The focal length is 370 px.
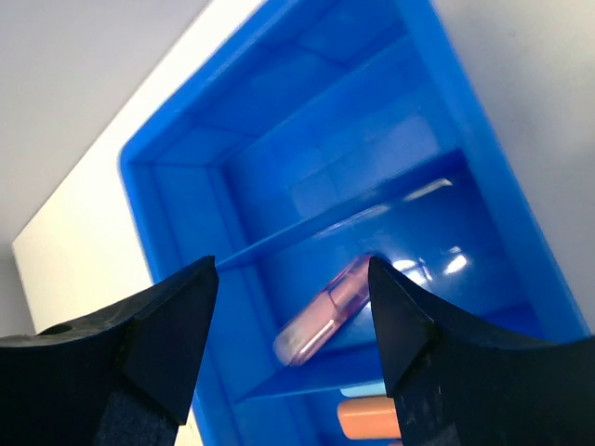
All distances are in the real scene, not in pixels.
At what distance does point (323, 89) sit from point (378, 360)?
0.166 meters

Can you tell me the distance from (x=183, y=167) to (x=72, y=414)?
0.218 m

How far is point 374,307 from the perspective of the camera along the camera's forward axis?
13.5 cm

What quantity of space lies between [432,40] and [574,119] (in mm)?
95

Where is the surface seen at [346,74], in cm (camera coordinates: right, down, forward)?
(2.5, -8.9, 22.3)

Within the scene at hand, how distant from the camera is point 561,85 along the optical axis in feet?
0.557

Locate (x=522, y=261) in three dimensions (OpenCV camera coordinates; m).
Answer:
(0.066, 0.013, 0.111)

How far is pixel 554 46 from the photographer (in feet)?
0.558

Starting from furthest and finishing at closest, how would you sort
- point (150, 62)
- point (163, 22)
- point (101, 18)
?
point (150, 62) → point (163, 22) → point (101, 18)

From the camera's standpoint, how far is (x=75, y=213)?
1.448ft

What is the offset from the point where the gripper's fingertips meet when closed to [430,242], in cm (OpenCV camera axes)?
(7.6, -0.6, 5.5)

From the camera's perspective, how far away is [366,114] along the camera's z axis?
0.726ft

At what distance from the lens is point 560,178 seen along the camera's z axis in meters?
0.173

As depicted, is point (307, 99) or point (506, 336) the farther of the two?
point (307, 99)

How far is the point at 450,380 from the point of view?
0.063 metres

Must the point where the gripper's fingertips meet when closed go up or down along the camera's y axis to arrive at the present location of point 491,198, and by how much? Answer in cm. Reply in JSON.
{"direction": "up", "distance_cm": 2.6}

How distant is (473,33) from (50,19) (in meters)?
0.284

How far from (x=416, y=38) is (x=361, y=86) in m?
0.098

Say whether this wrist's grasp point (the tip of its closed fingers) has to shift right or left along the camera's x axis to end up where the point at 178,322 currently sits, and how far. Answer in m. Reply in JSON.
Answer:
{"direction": "left", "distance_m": 0.031}

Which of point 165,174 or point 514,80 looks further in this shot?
point 165,174

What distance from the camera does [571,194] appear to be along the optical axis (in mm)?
171

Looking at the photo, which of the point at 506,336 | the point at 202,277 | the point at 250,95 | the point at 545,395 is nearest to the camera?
the point at 545,395

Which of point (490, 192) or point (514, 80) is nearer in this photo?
point (490, 192)

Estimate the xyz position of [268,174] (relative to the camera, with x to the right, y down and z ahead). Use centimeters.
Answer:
(-2.7, -3.4, 26.7)

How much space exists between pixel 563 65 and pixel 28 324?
74.2 cm

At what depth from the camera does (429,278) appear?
0.674ft

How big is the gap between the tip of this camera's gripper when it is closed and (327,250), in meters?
0.095
